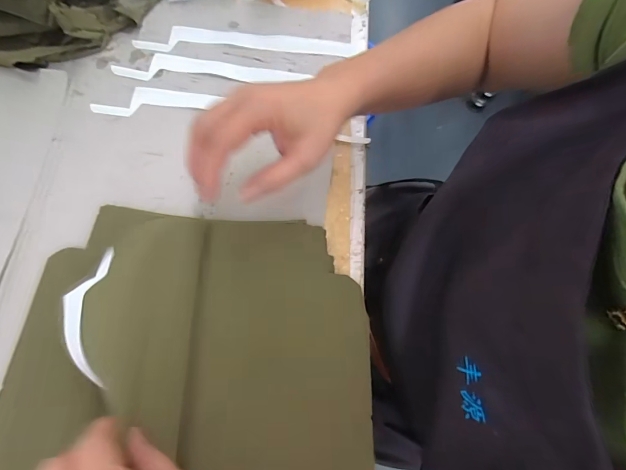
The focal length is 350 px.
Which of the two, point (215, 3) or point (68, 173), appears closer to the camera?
point (68, 173)

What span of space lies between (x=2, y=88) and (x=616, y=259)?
0.55 m

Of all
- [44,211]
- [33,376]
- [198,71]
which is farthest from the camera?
[198,71]

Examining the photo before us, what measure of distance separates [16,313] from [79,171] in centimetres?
15.3

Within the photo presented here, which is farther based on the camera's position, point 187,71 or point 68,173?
point 187,71

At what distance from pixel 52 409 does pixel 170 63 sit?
383 mm

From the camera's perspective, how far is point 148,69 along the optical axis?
0.40m

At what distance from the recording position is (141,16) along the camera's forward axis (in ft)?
1.37

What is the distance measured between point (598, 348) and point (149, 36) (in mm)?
511

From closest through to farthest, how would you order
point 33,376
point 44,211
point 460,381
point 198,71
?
point 460,381, point 33,376, point 44,211, point 198,71

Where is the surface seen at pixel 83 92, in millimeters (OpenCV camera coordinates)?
(-269, -166, 386)

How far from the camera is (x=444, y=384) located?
266 mm

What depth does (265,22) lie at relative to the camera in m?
0.45

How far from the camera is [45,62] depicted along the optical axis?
1.243ft

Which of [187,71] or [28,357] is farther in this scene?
[187,71]

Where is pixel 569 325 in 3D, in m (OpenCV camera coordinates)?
(0.112, 0.040, 0.169)

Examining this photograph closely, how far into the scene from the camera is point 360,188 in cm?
39.4

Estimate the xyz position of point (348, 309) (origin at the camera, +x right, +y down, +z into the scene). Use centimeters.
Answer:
(3.4, 7.7, 36.8)

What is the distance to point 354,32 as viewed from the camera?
46.1cm

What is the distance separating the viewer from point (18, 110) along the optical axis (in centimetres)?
36.0

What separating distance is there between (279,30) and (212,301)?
1.137 feet

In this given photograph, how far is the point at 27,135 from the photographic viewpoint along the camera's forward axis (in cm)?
35.4

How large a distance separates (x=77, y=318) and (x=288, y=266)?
7.68 inches
